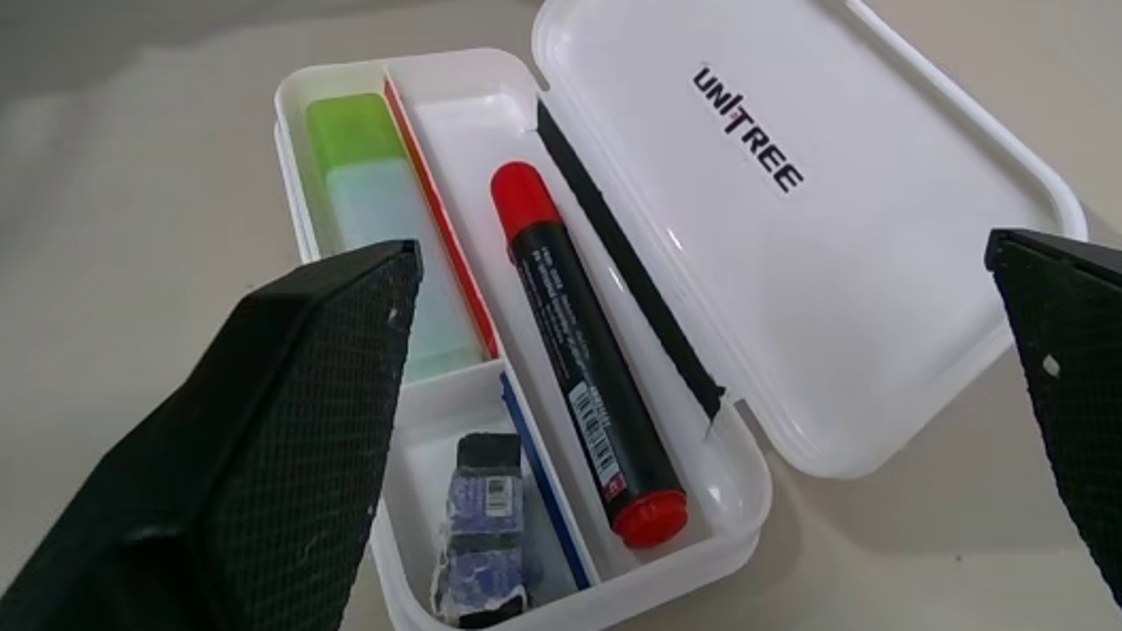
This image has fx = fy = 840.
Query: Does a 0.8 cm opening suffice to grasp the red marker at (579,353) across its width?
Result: No.
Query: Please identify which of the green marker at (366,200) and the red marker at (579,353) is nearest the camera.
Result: red marker
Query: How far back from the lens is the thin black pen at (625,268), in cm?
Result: 24.6
